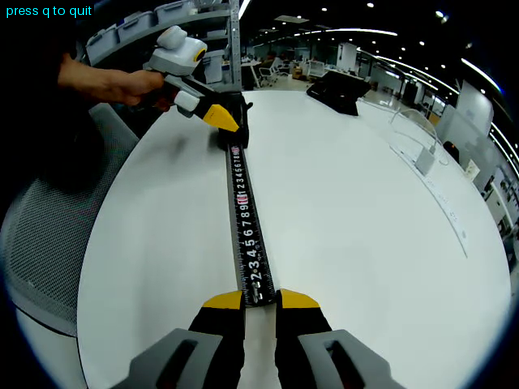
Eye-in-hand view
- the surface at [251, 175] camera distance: 8.5 inches
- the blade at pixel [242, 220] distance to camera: 6.1 inches
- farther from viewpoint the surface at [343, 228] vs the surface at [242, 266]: the surface at [343, 228]
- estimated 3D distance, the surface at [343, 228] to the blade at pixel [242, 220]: 4.1 inches
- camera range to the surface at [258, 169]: 8.9 inches
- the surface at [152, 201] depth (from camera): 7.5 inches
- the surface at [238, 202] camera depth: 6.6 inches
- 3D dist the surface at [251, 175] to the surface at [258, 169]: 0.6 inches
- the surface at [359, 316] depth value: 4.3 inches
